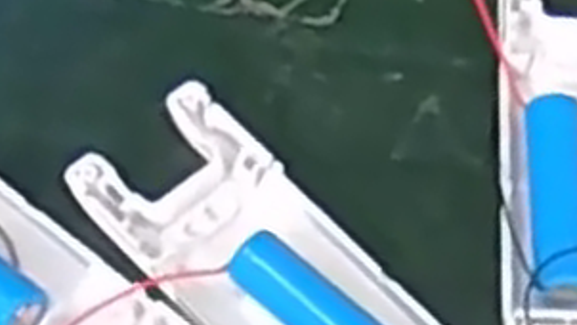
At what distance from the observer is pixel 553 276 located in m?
0.31

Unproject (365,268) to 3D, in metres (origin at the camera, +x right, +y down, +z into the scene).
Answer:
(0.017, 0.024, 0.318)

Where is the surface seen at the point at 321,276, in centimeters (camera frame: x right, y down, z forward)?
(0.7, 2.5, 30.9)

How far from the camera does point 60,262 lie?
32.4 centimetres

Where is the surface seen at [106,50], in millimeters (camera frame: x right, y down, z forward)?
(-45, -28, 355)

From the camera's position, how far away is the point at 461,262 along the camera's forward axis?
1.056ft

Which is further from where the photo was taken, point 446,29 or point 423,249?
point 446,29

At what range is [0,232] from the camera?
0.33 m

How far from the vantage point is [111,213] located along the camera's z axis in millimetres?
324

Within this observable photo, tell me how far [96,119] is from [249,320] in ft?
0.22

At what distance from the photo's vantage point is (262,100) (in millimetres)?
345

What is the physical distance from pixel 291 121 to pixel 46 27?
0.07 metres

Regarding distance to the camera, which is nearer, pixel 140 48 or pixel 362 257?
pixel 362 257

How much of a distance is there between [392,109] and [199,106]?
4.7cm

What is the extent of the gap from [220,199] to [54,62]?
0.196 feet

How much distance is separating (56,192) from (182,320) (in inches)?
1.78

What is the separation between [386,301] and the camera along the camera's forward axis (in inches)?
12.35

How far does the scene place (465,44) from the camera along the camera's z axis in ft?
1.16

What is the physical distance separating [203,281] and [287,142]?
0.04 m

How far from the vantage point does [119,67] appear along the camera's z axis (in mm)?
353

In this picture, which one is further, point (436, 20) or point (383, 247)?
point (436, 20)
